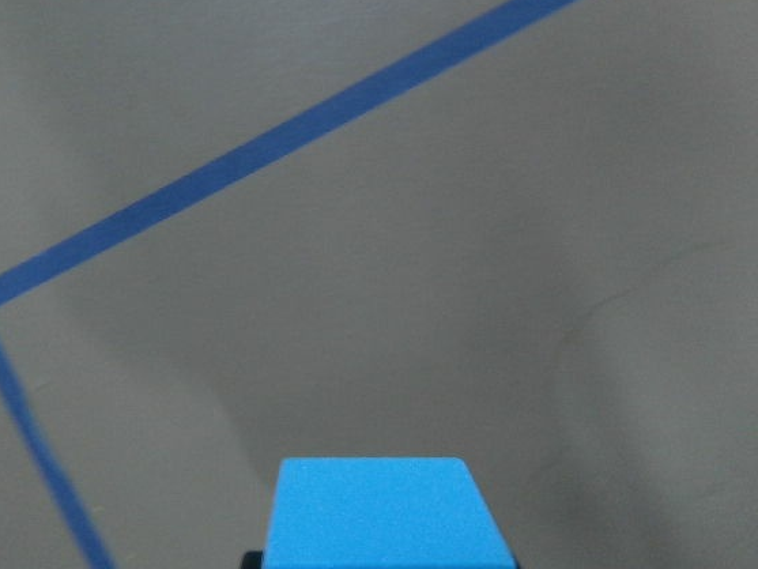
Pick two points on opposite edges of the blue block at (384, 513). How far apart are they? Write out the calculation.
Real size ≈ 4.6 cm
Opposite edges: (272, 513), (489, 513)
Size in pixels = 489 - 272 = 217 px
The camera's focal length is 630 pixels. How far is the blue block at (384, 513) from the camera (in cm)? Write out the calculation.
Distance from the camera = focal length * real size / size in pixels = 630 * 4.6 / 217 = 13.4 cm
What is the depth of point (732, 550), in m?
0.21
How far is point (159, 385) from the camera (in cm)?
24.7
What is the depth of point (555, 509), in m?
0.22
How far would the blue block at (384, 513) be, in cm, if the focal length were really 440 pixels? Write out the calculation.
Distance from the camera = focal length * real size / size in pixels = 440 * 4.6 / 217 = 9.3 cm
